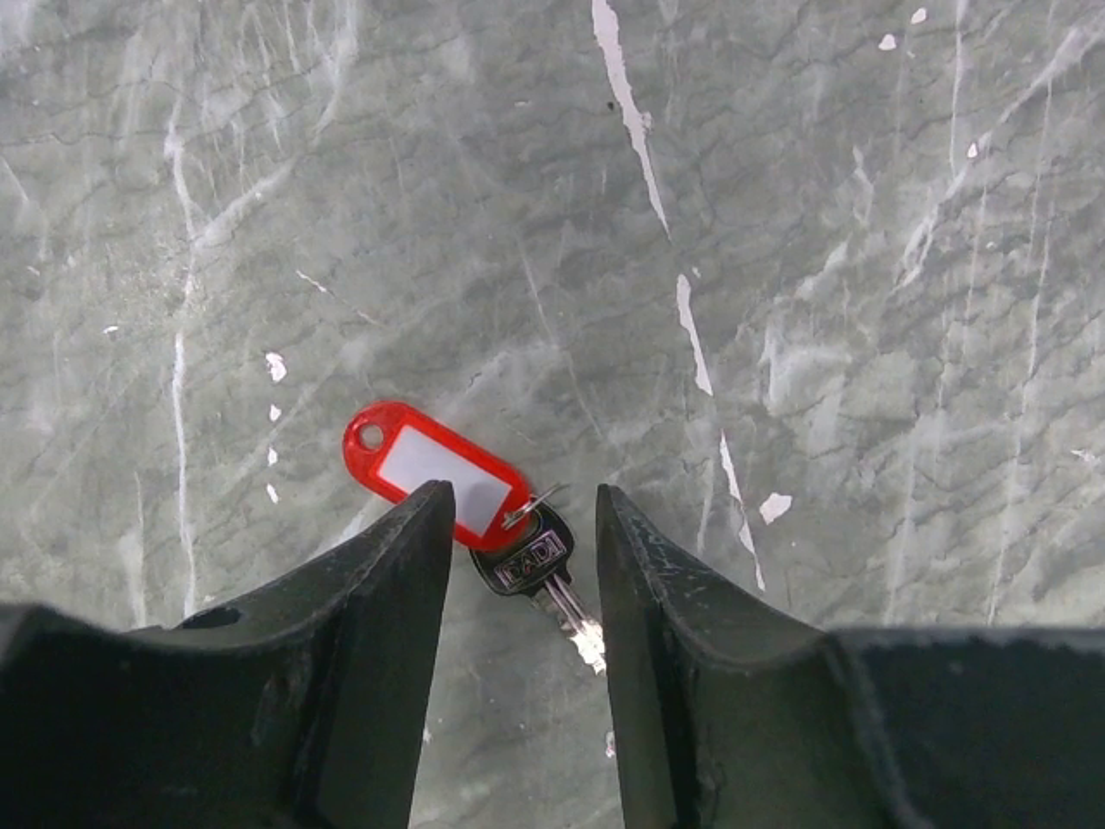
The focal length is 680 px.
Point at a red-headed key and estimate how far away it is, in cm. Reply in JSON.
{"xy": [397, 449], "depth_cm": 16.4}
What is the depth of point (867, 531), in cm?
17.5
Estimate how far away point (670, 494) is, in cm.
17.1
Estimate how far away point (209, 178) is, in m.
0.159
